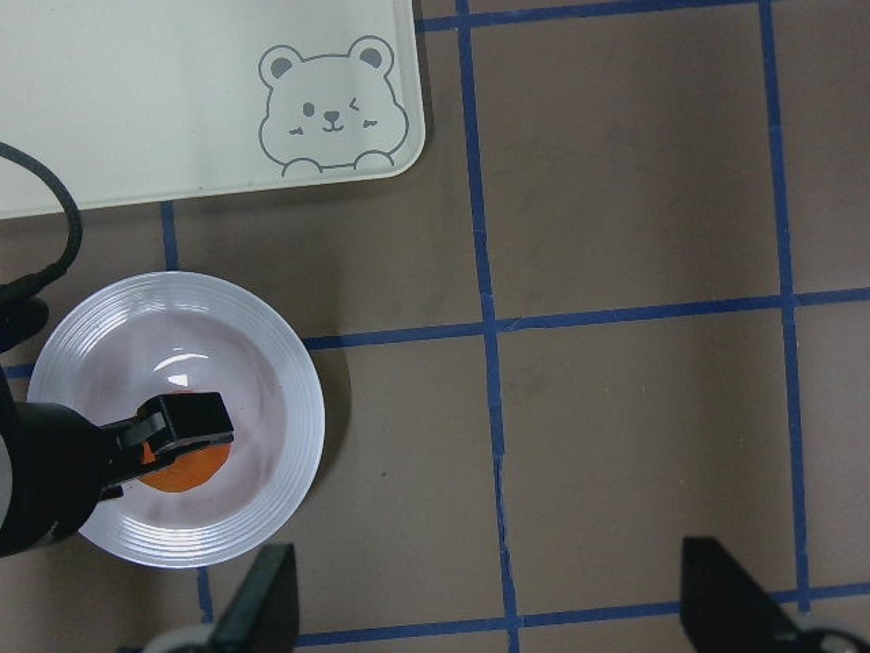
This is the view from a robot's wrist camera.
Which way should you move, and how far in each direction, so you point directly at the plate near [161, 332] (cm)?
Left 22.3 cm / up 1.8 cm
What is the depth gap between the gripper fingertips and the plate near [161, 332], along the approach direction only (cm)?
32.3 cm
